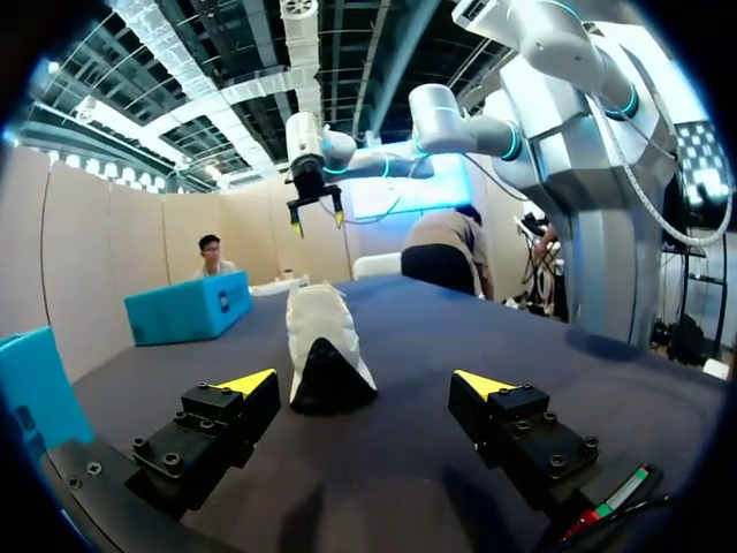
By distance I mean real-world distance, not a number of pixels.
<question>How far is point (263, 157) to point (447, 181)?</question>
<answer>It comes to 4.23 m.</answer>
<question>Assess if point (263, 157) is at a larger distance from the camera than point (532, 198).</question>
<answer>yes</answer>
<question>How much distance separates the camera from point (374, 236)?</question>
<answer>Its depth is about 2.33 m.</answer>
